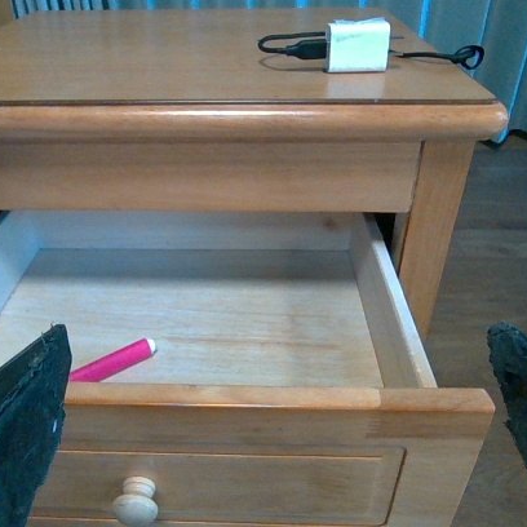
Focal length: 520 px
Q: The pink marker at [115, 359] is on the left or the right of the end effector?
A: Left
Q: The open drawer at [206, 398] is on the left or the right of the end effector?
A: Left
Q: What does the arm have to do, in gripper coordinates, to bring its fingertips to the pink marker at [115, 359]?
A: Left by 0.100 m, down by 0.227 m, forward by 0.221 m
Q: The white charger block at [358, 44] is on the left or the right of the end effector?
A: Right
